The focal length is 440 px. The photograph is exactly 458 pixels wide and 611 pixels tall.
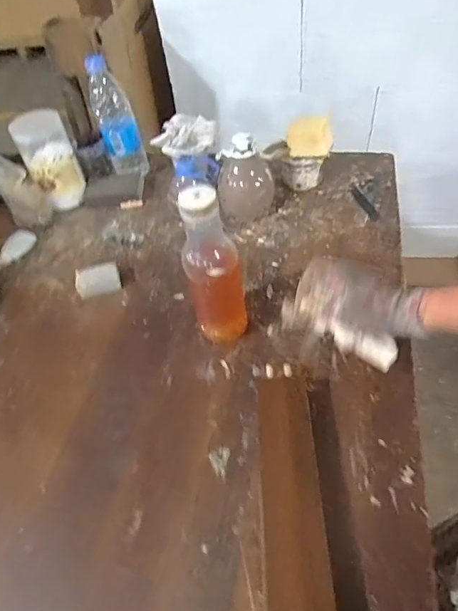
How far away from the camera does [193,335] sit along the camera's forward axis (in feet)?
1.920

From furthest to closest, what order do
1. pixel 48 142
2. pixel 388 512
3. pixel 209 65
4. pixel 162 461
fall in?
1. pixel 209 65
2. pixel 48 142
3. pixel 162 461
4. pixel 388 512

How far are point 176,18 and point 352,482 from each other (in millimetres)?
1072

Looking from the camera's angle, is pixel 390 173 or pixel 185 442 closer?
pixel 185 442

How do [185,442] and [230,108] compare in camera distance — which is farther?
[230,108]

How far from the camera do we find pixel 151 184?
2.722 feet

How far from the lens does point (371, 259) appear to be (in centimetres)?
63.5

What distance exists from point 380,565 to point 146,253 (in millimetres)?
507

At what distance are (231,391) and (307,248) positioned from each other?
262 millimetres

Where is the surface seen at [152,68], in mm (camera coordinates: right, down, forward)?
(-198, -614, 1155)

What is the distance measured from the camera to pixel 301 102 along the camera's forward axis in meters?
1.204

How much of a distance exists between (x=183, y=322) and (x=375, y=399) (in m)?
0.260

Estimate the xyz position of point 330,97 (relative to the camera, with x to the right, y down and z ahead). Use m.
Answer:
(0.270, -0.554, 1.186)

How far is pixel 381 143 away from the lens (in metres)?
1.276

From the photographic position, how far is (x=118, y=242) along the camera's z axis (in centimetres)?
72.4

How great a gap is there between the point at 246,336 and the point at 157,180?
1.332 ft

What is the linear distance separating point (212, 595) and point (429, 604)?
0.603 ft

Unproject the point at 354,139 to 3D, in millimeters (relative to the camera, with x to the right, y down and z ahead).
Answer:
(360, -478, 1275)

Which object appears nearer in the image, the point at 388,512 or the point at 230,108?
the point at 388,512

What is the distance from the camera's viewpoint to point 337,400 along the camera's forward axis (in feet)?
1.643

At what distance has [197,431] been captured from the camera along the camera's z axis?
19.51 inches

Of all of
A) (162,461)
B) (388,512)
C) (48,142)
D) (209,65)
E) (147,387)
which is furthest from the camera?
(209,65)

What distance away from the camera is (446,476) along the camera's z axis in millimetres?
1180
